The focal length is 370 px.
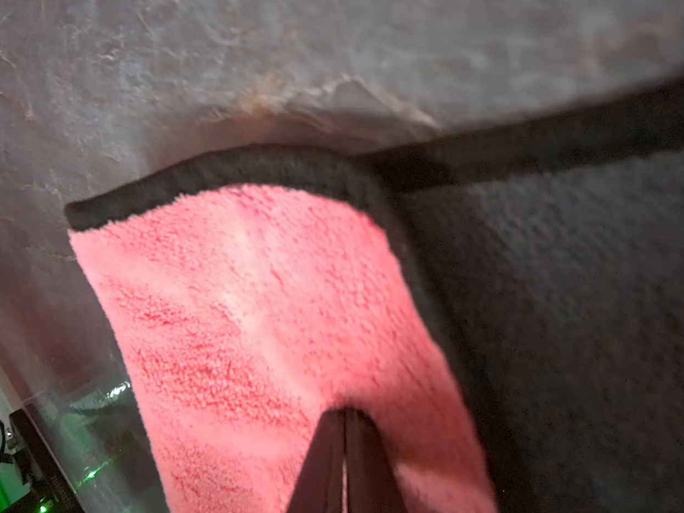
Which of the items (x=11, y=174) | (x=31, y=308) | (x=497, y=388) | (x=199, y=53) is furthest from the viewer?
(x=31, y=308)

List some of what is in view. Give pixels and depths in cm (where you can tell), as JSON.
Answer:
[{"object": "dishcloth", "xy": [266, 331], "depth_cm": 10.0}, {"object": "black hem", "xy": [218, 166]}]

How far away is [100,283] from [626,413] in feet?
0.48

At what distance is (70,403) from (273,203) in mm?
283

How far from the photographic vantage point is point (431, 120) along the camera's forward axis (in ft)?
0.23

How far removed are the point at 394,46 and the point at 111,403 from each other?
241 mm

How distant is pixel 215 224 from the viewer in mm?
98

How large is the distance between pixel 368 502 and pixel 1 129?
0.27m

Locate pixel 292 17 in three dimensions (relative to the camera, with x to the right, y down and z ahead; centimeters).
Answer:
(-1.1, -5.1, 8.0)

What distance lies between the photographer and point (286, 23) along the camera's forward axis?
82 millimetres

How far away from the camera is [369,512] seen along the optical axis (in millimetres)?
68

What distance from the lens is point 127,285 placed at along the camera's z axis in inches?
4.78

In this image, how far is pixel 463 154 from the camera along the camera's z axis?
0.07 metres

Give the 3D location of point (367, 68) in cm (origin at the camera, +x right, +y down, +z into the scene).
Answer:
(0.5, -3.7, 7.4)

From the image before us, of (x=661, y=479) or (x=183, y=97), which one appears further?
(x=183, y=97)

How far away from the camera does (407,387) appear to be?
8.3cm

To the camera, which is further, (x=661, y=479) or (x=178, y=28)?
(x=178, y=28)

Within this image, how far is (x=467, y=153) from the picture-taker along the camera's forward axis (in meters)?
0.07
